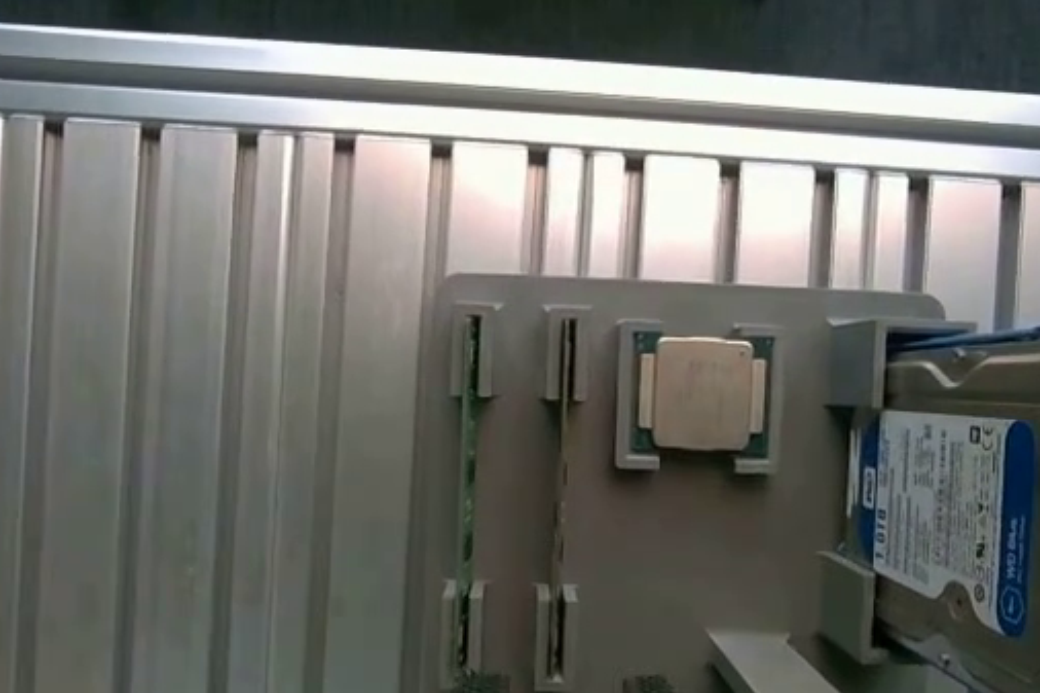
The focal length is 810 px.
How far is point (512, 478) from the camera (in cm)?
32.7
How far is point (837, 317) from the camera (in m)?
0.330
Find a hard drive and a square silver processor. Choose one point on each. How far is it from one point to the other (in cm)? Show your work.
Hard drive: at (1014, 521), depth ≈ 21.8 cm
Square silver processor: at (699, 381), depth ≈ 31.4 cm
Offset across the image ≈ 7.7 cm
Depth offset = 31.4 - 21.8 = 9.6 cm
Total distance = sqrt(offset across the image^2 + depth offset^2) = sqrt(7.7^2 + 9.6^2) = 12.3 cm
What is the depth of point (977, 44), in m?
1.218
